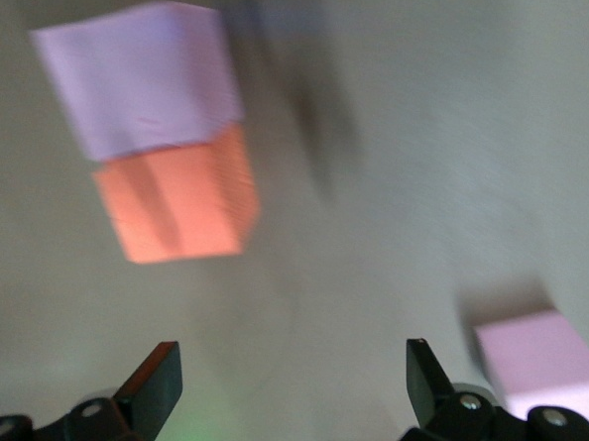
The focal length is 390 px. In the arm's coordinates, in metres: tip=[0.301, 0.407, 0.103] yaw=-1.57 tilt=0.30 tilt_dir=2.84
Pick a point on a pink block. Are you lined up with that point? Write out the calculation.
Pink block: at (542, 358)
Going straight down, the gripper lands at: (316, 230)
Offset right in the picture ≈ 0.148 m
Offset up in the picture ≈ -0.068 m
Picture right, in the arm's axes = (cos(yaw), sin(yaw)) = (cos(-1.57), sin(-1.57)) = (0.001, -1.000)
Picture up, in the arm's axes = (-sin(yaw), cos(yaw)) = (1.000, 0.001)
Move = offset right · picture right + offset up · picture up = 0.148 · (0.001, -1.000) + (-0.068) · (1.000, 0.001) = (-0.068, -0.148) m
New position = tip + move = (0.301, 0.407) + (-0.068, -0.148) = (0.233, 0.259) m
Distance to move = √((-0.068)² + (-0.148)²) = 0.163 m
Lined up (within 0.02 m)? 0.163 ≥ 0.02, so no
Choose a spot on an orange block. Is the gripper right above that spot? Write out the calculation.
Orange block: at (178, 203)
Going straight down, the gripper lands at: (316, 230)
Offset right in the picture ≈ -0.062 m
Offset up in the picture ≈ 0.046 m
Picture right, in the arm's axes = (cos(yaw), sin(yaw)) = (cos(-1.57), sin(-1.57)) = (0.001, -1.000)
Picture up, in the arm's axes = (-sin(yaw), cos(yaw)) = (1.000, 0.001)
Move = offset right · picture right + offset up · picture up = -0.062 · (0.001, -1.000) + 0.046 · (1.000, 0.001) = (0.046, 0.062) m
New position = tip + move = (0.301, 0.407) + (0.046, 0.062) = (0.347, 0.469) m
Distance to move = √(0.046² + 0.062²) = 0.077 m
Lined up (within 0.02 m)? 0.077 ≥ 0.02, so no
